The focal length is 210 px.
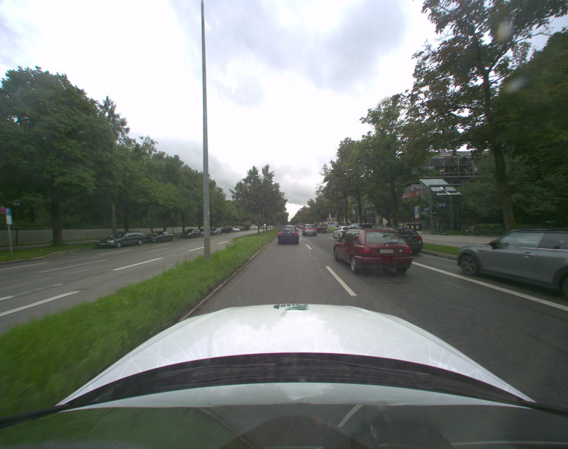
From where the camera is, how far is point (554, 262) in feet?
14.1

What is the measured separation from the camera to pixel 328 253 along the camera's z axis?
36.7 feet

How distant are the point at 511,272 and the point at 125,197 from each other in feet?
107

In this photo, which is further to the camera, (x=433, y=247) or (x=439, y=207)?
(x=439, y=207)

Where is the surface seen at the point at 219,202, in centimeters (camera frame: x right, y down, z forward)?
(-1526, -450, 4726)

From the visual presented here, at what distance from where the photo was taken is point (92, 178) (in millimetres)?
16411

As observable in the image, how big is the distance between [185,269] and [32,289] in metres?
3.88

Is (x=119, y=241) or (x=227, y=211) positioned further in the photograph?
(x=227, y=211)

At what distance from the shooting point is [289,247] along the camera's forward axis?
48.0 ft

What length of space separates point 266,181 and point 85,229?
28651mm

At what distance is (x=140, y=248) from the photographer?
18.3 m

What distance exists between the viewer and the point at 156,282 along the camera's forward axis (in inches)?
182

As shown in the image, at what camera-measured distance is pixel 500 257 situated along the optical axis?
5.39 meters

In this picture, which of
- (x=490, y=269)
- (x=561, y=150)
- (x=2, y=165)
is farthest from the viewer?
(x=561, y=150)

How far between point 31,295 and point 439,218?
2957cm

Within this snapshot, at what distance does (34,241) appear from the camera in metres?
25.5

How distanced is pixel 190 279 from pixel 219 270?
1438 millimetres

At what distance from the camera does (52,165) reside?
1528 cm

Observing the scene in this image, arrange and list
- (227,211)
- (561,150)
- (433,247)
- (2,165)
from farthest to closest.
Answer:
(227,211) → (561,150) → (2,165) → (433,247)

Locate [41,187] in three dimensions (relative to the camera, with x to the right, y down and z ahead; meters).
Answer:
(-22.39, -3.15, 19.28)

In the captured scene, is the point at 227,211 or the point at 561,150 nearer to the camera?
the point at 561,150

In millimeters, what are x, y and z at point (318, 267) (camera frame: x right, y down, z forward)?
(1072, 1550, 7579)

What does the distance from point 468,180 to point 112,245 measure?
3554 centimetres
